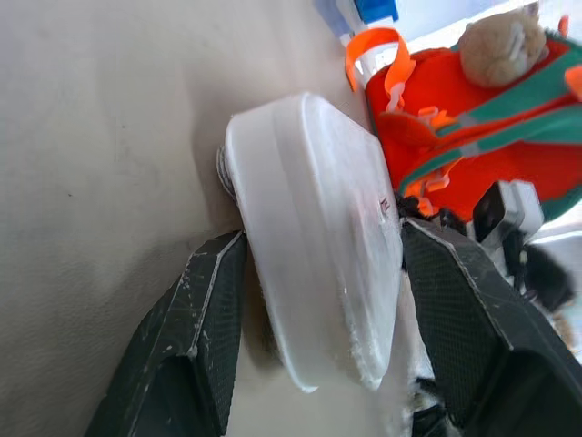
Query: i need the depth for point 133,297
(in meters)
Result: 0.074 meters
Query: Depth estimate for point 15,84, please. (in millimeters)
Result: 65 millimeters
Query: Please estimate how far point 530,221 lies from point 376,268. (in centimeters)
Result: 19.5 centimeters
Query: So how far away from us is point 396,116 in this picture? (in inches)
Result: 16.0 inches
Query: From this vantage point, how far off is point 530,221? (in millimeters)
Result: 246 millimeters
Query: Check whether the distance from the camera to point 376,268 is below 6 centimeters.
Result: no
